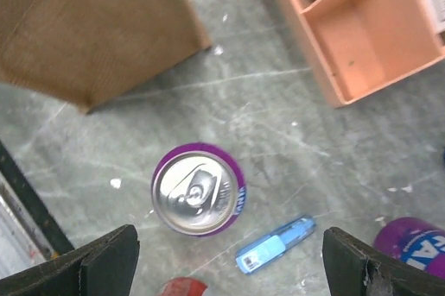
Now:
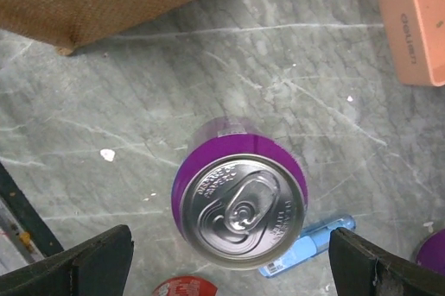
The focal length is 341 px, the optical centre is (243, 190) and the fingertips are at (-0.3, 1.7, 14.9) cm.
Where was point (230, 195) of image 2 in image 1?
[185, 181]
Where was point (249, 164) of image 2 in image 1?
[196, 159]
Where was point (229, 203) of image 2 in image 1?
[186, 186]
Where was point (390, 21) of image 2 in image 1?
[312, 65]
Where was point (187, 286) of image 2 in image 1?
[181, 282]
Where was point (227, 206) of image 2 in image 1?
[185, 189]
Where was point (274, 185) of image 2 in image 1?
[215, 172]
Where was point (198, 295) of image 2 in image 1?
[189, 287]
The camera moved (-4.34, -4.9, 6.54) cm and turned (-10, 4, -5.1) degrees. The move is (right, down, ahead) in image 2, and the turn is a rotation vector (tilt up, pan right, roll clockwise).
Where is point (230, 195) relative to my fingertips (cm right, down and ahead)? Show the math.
In image 1: (185, 181)
Lens distortion: small
Without the rotation = (185, 181) rotated by (10, -4, 5.1) degrees = (162, 114)
Disparity in y = 114 − 195 = -81 px
Pixels from centre = 114 − 190 = -76 px
Depth = (focal length × move down − pixels from centre × move ahead) ÷ disparity = (341 × (-4.9) − (-76) × 6.54) ÷ (-81) = (-1670.9 − (-497.04)) ÷ (-81) = -1173.86 ÷ (-81) = 14.5 cm
Right of the camera = (x − centre x) × depth ÷ focal length = (230 − 243) × 14.5 ÷ 341 = -0.6 cm
Down from the camera = (y − centre y) × depth ÷ focal length = (195 − 190) × 14.5 ÷ 341 = 0.2 cm
From the fingertips = (right, down, depth) − fingertips = (-0.6, 0.2, 14.5) − (-0.3, 1.7, 14.9) = (-0.3, -1.5, -0.4) cm
Would the fingertips close on that exact spot? maybe
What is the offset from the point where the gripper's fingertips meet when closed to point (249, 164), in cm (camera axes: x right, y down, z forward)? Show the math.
In image 1: (196, 159)
Lens distortion: small
Without the rotation = (196, 159) rotated by (10, -4, 5.1) degrees = (175, 91)
Disparity in x = 175 − 249 = -74 px
Pixels from centre = 175 − 243 = -68 px
Depth = (focal length × move right − pixels from centre × move ahead) ÷ disparity = (341 × (-4.34) − (-68) × 6.54) ÷ (-74) = (-1479.94 − (-444.72)) ÷ (-74) = -1035.22 ÷ (-74) = 14.0 cm
Right of the camera = (x − centre x) × depth ÷ focal length = (249 − 243) × 14.0 ÷ 341 = 0.2 cm
Down from the camera = (y − centre y) × depth ÷ focal length = (164 − 190) × 14.0 ÷ 341 = -1.1 cm
From the fingertips = (right, down, depth) − fingertips = (0.2, -1.1, 14.0) − (-0.3, 1.7, 14.9) = (0.5, -2.8, -0.9) cm
Would the fingertips close on that exact spot? no
